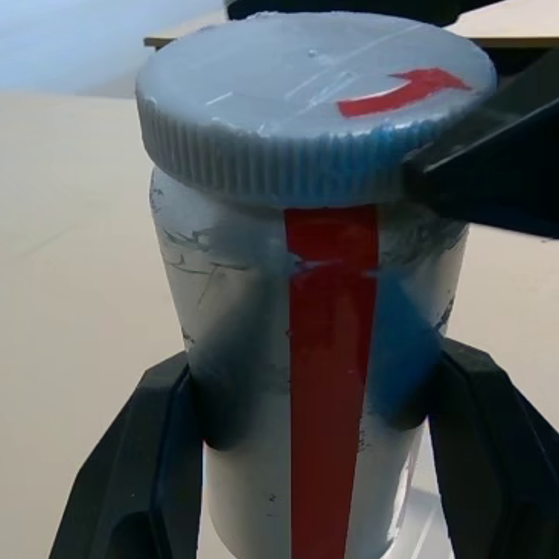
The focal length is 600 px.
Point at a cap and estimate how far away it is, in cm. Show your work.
Position in the image: (302, 110)
Endpoints: (139, 109), (466, 109)
Size in pixels = 466 − 139 = 327 px
Actual size ≈ 4.3 cm
Distance = focal length × actual size / size in pixels = 600 × 4.3 / 327 = 7.9 cm
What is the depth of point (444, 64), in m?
0.081
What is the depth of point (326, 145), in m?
0.072
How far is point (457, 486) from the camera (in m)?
0.097
